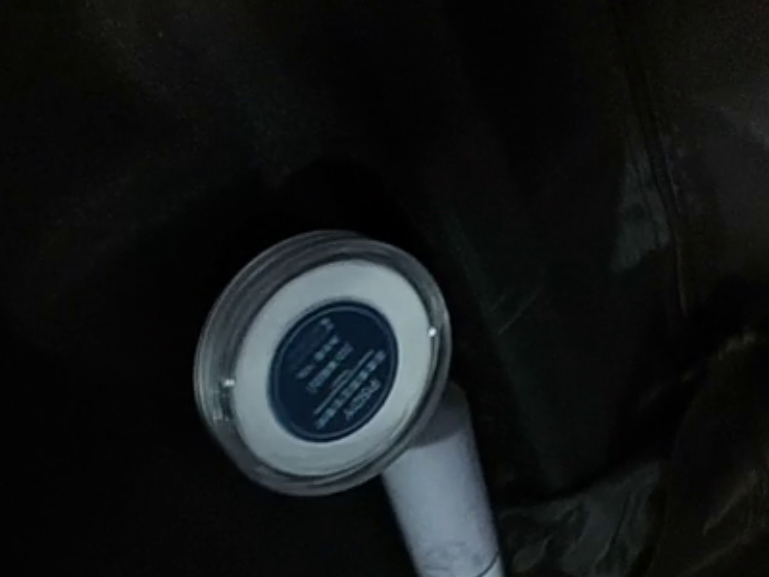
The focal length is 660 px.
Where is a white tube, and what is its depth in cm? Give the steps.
Pixel: (448, 535)
Edge pixels: (401, 531), (491, 510)
Apparent span = sqrt((491 - 401)**2 + (531 - 510)**2) = 92 px
Actual span ~ 3.0 cm
Depth = focal length * actual span / apparent span = 660 * 3.0 / 92 = 21.5 cm
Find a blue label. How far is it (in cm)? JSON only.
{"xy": [322, 356], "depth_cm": 14.6}
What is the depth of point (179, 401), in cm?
15.3
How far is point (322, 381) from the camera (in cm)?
14.9
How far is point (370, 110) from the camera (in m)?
0.140
